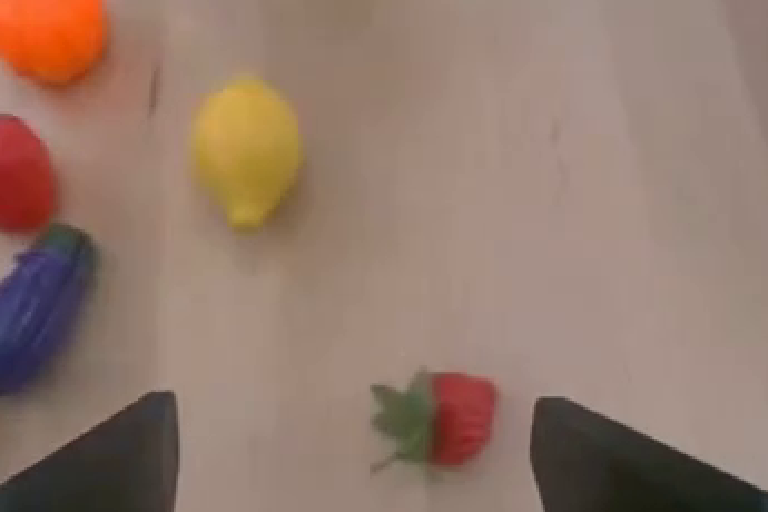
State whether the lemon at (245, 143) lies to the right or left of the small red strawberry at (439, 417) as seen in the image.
left
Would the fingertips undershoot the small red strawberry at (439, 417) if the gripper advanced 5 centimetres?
yes
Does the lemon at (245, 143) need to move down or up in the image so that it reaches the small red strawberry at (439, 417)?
down
